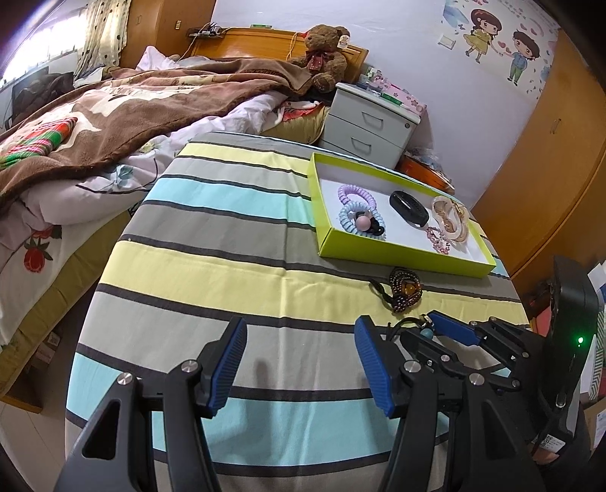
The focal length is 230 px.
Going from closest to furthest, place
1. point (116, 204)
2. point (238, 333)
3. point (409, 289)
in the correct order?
point (238, 333) < point (409, 289) < point (116, 204)

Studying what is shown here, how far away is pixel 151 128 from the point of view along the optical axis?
0.373 meters

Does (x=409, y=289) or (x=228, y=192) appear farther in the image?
(x=228, y=192)

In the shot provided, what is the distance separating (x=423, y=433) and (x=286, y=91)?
1029 mm

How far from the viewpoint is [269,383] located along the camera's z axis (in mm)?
131

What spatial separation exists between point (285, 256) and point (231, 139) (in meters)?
0.246

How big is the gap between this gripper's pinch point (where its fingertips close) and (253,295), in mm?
51

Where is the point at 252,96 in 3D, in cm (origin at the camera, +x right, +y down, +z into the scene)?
(-15.6, -54.6, 62.3)

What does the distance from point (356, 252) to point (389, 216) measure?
114mm

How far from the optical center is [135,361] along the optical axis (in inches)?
4.39

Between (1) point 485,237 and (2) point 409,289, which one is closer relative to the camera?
(2) point 409,289

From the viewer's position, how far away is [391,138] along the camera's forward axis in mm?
872

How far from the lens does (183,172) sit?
0.782ft

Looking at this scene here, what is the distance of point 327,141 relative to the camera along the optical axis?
1016mm

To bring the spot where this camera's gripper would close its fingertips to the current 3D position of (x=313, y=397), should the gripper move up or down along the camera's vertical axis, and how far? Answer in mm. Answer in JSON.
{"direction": "down", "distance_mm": 54}

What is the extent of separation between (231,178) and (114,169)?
0.273 meters

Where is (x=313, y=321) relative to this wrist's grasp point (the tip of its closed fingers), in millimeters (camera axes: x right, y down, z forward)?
(10, 10, 37)

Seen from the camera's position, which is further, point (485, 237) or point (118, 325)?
point (485, 237)

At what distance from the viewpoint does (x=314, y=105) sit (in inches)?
36.11

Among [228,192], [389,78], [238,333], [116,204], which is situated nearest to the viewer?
[238,333]

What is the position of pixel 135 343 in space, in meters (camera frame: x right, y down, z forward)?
(-0.108, 0.055, 0.119)

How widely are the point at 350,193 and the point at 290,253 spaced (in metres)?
0.142

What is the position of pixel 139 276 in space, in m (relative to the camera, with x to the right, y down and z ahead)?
(-0.123, 0.012, 0.148)

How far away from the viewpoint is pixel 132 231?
0.169 meters

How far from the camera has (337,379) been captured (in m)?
0.144

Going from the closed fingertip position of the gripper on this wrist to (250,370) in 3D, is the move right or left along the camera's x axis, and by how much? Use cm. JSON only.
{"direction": "left", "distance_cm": 3.1}

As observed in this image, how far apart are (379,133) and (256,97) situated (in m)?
0.561
